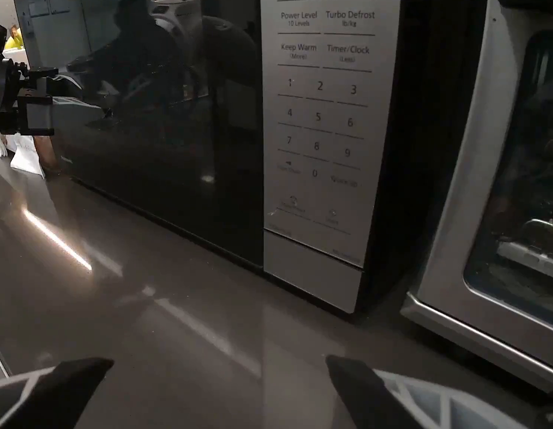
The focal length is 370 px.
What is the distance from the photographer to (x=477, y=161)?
18.0cm

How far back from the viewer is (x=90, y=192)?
49.2cm

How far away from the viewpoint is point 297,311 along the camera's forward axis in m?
0.287

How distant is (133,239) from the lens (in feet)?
1.249

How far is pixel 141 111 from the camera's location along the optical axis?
33.7 cm

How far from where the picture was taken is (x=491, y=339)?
0.198m

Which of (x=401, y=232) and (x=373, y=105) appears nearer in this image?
(x=373, y=105)

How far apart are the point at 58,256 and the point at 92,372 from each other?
31.5 centimetres

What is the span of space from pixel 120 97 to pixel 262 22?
0.194 m

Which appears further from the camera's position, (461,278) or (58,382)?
(461,278)

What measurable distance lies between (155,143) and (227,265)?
0.442 ft

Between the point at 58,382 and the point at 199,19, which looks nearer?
the point at 58,382

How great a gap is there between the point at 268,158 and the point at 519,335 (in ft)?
0.601

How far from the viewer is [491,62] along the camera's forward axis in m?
0.163

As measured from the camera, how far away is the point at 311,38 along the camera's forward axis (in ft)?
0.679

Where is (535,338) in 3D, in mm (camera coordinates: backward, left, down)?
(-182, -137, 61)

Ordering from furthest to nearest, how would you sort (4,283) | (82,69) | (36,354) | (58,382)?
(82,69) > (4,283) > (36,354) > (58,382)

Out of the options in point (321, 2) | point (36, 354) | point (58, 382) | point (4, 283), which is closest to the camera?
point (58, 382)

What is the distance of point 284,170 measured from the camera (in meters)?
0.254

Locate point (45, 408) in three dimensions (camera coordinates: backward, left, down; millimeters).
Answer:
(-70, 53, 45)

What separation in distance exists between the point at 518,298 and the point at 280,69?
183 mm

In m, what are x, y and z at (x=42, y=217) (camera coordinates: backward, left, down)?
(-0.429, 0.302, -0.003)

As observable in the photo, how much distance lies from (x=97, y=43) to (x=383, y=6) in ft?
0.941
